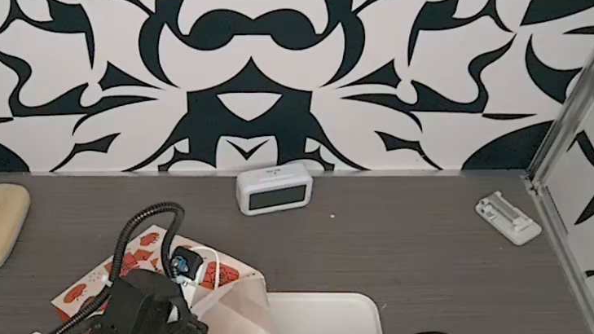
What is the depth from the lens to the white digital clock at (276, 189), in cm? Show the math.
Actual span ≈ 15.3 cm
Edges: (235, 195), (316, 183)
Span in pixels = sqrt((316 - 235)^2 + (195 - 183)^2) = 82 px
Focal length ≈ 620 px
Distance = focal length * actual span / span in pixels = 620 * 15.3 / 82 = 115.7 cm
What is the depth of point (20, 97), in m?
1.14
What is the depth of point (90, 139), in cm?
120.4
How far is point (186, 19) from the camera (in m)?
1.03
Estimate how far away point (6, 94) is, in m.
1.13
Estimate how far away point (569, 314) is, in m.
1.05
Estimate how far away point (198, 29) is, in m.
1.04
